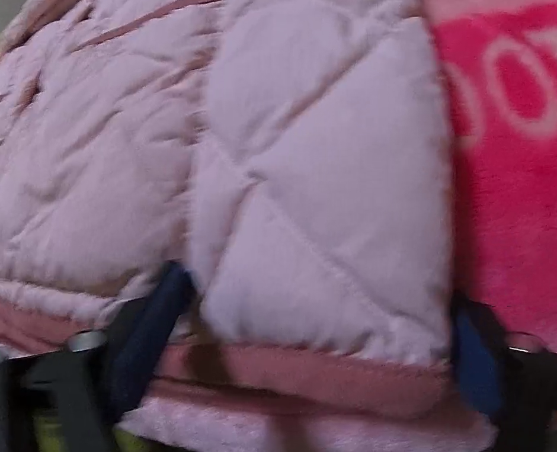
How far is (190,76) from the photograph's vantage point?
14.2 cm

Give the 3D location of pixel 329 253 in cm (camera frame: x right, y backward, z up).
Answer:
(1.4, -9.8, -0.7)

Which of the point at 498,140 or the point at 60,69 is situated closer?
the point at 498,140

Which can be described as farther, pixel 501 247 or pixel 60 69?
pixel 60 69

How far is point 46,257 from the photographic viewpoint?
137 mm

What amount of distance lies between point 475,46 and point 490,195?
0.070m

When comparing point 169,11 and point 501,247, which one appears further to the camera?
point 169,11

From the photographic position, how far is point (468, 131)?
11.6cm

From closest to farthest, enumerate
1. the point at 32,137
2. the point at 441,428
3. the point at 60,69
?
the point at 441,428
the point at 32,137
the point at 60,69

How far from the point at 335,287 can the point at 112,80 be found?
14.5 centimetres

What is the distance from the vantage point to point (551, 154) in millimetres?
98

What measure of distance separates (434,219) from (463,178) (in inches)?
1.28

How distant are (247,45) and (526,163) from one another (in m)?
0.117

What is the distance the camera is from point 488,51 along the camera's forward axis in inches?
4.76

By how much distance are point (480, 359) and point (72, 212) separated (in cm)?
14.9

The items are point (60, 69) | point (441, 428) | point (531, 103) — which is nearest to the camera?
point (441, 428)

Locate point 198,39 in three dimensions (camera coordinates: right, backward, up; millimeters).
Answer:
(-38, -148, 84)

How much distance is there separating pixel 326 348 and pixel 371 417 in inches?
0.99

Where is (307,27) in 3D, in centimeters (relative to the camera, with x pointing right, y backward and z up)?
(1.0, -12.5, 7.6)

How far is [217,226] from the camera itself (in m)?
0.115

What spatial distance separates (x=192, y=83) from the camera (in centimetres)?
14.0

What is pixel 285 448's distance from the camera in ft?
0.313

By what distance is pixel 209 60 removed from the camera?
143 millimetres
